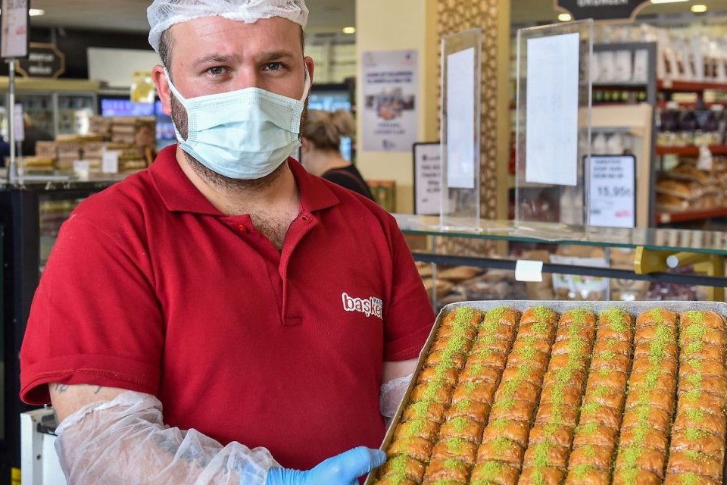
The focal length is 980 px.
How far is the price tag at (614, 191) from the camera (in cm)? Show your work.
Edges: (611, 154), (612, 227)
Actual size: about 39.7 cm
Size in the image = sqrt((612 - 611)^2 + (227 - 154)^2) = 73 px
Depth = focal length * actual size / size in the image = 980 * 39.7 / 73 = 533.0 cm
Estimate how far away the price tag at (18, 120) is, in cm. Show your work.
Edges: (18, 103), (19, 141)
Actual size: about 27.2 cm
Size in the image = sqrt((19 - 18)^2 + (141 - 103)^2) = 38 px
Depth = focal length * actual size / size in the image = 980 * 27.2 / 38 = 701.5 cm
